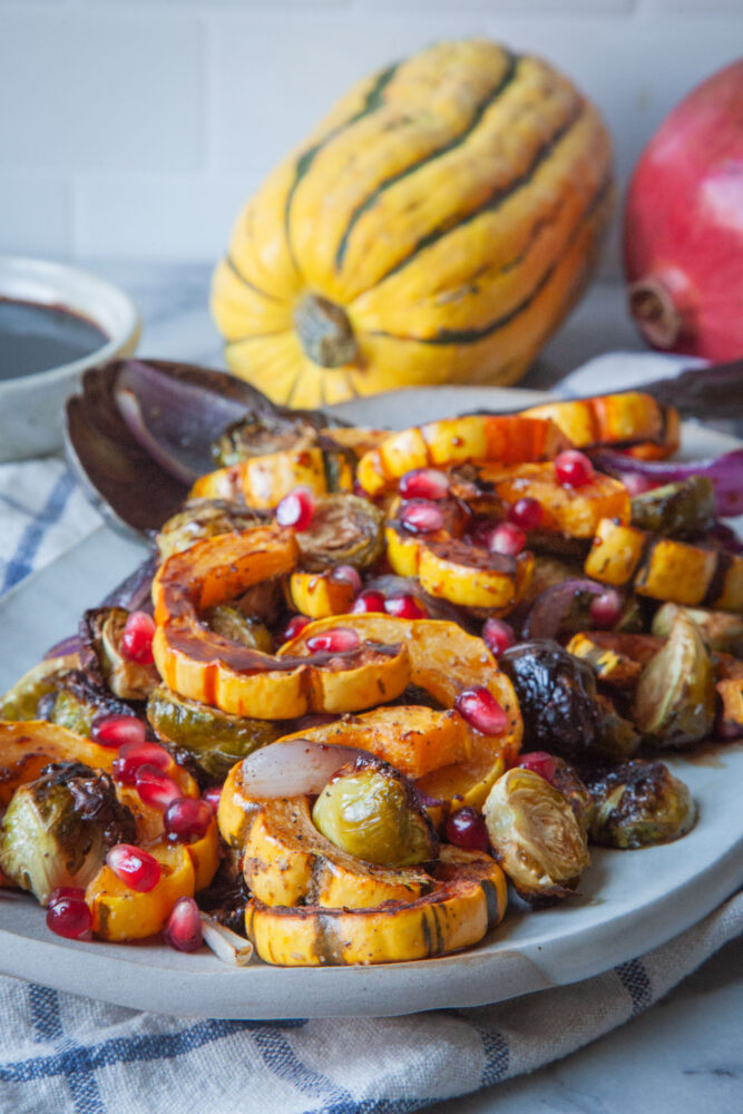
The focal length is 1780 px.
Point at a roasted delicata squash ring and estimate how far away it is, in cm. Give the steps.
Position in the image: (388, 922)
Edge pixels: (256, 947), (506, 896)
Size in pixels = √((506 − 256)² + (947 − 896)²) = 255 px
Actual size ≈ 6.0 cm
Depth = focal length × actual size ÷ size in pixels = 1780 × 6.0 ÷ 255 = 41.9 cm
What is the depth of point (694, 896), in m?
0.45
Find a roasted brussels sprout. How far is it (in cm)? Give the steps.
Position in the image: (676, 690)
Edge pixels: (666, 745), (687, 617)
Size in pixels = √((687 − 666)² + (745 − 617)²) = 130 px
Actual size ≈ 3.7 cm
Depth = focal length × actual size ÷ size in pixels = 1780 × 3.7 ÷ 130 = 50.7 cm
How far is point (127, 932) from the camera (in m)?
0.43
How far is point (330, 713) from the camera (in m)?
0.48
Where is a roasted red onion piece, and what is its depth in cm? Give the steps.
Position in the image: (293, 768)
Edge pixels: (243, 779), (365, 752)
Size in pixels = √((365 − 243)² + (779 − 752)²) = 125 px
Actual size ≈ 3.2 cm
Depth = focal length × actual size ÷ size in pixels = 1780 × 3.2 ÷ 125 = 45.6 cm
